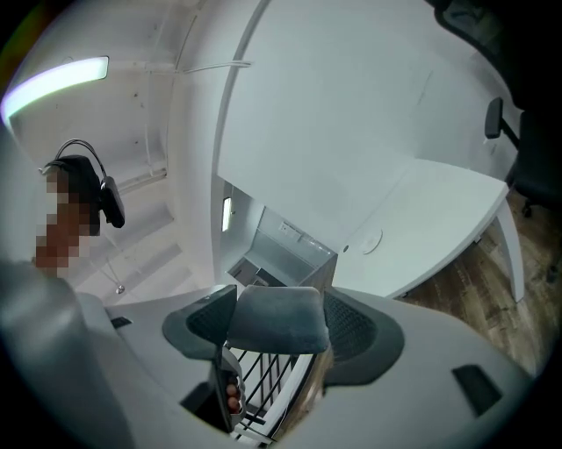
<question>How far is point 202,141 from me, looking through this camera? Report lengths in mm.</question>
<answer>Maybe 1269 millimeters.</answer>
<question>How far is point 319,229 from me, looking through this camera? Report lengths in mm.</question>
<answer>Maybe 1164 millimeters.</answer>
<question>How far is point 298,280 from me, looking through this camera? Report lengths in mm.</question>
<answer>Maybe 5363 millimeters.</answer>
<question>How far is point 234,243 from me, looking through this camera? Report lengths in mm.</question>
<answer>Maybe 5226 millimeters.</answer>
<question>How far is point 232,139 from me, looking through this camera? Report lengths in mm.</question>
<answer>Maybe 1147 millimeters.</answer>
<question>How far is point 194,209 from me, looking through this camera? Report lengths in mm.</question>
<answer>Maybe 2052 millimeters.</answer>
